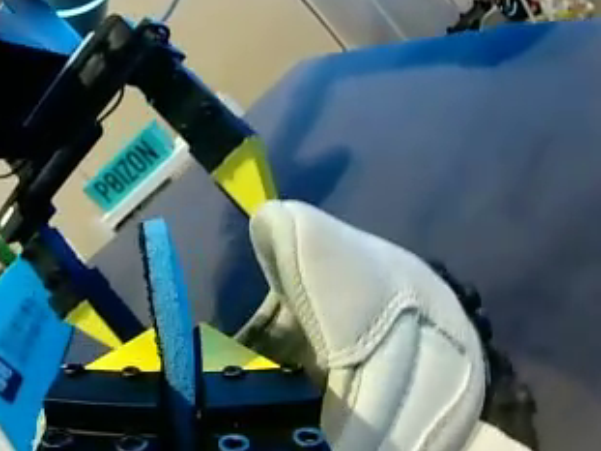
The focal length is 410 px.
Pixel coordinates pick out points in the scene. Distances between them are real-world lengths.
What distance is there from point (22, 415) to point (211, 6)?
197.0cm

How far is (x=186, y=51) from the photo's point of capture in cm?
188.2

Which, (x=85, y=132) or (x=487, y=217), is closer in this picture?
(x=85, y=132)

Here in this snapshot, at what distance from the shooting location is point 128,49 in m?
0.14

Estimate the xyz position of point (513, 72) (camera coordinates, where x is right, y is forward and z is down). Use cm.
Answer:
(18.1, 28.5, -11.1)

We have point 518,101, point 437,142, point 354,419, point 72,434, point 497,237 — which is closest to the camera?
point 72,434

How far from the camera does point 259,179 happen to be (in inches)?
6.01

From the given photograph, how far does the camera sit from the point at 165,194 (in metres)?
0.85

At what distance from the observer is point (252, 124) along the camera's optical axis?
76.0cm

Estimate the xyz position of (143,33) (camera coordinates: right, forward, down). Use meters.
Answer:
(-0.059, 0.139, -0.076)

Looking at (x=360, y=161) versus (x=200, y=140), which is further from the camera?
(x=360, y=161)

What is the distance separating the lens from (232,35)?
189.2 centimetres

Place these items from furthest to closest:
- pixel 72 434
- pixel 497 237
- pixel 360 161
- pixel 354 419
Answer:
pixel 360 161 > pixel 497 237 > pixel 354 419 > pixel 72 434

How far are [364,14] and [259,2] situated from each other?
589mm

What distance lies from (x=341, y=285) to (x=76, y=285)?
0.437 feet

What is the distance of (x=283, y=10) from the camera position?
1.88 metres

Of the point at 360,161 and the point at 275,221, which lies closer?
the point at 275,221

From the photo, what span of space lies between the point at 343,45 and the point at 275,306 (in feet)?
7.11

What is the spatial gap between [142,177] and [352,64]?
1.25m

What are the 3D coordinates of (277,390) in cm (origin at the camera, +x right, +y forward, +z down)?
(-0.3, 8.4, 3.6)

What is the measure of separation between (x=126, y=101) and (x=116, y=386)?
7.147 ft

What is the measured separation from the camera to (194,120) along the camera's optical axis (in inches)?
6.00

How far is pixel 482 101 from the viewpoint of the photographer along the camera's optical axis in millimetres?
295
